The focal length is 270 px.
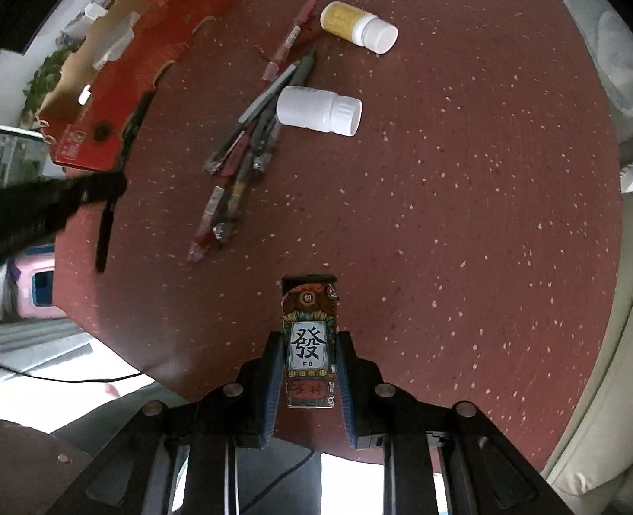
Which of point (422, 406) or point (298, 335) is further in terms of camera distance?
point (298, 335)

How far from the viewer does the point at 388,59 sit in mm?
194

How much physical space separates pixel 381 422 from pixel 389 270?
14.6 centimetres

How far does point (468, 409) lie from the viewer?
2.44 inches

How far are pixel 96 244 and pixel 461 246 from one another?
0.421 meters

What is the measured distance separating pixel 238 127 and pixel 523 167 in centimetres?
26.3

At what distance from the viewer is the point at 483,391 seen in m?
0.186

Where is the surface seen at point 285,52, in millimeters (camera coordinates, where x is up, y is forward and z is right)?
(212, 214, -30)

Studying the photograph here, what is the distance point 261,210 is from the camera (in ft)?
0.729

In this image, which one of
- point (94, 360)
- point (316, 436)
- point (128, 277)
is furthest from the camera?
point (94, 360)

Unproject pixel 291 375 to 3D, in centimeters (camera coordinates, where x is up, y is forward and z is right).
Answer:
(-5.5, 11.5, -1.2)

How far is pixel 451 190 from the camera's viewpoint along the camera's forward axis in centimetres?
19.0

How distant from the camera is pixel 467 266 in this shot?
189 mm

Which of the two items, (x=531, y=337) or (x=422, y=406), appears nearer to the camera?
(x=422, y=406)

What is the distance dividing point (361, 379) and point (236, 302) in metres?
0.170

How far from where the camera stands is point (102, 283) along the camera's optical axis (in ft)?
0.896

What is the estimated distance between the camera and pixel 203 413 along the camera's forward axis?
0.063m

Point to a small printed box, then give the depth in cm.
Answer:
(310, 343), 11.7 cm
